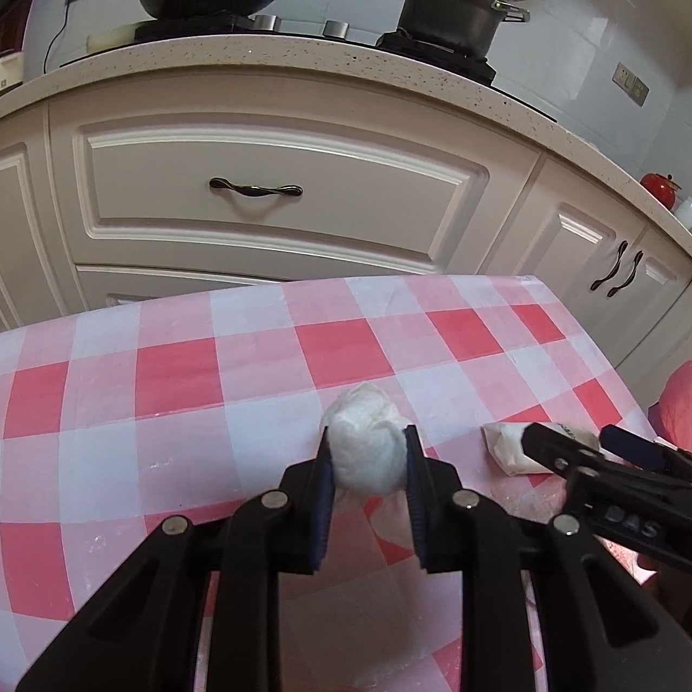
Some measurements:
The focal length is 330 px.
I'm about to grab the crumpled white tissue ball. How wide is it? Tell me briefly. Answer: The crumpled white tissue ball: about 2.7cm.
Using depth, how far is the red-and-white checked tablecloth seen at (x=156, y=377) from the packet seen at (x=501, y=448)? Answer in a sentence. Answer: The distance is about 21.8cm.
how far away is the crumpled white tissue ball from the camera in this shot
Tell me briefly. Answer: Estimated at 10.8cm.
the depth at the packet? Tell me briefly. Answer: Maybe 18.7cm.
